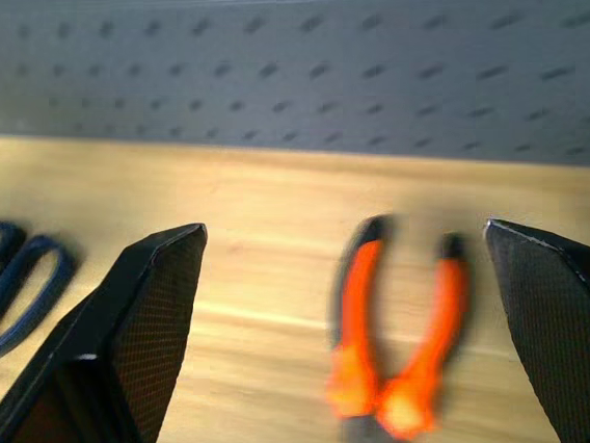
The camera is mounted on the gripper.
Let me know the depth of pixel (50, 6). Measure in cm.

19.2 cm

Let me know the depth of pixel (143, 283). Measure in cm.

6.9 cm

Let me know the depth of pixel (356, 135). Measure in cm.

22.6 cm

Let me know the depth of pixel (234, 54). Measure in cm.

19.4 cm

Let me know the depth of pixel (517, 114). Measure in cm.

19.1 cm

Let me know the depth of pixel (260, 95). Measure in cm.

21.5 cm

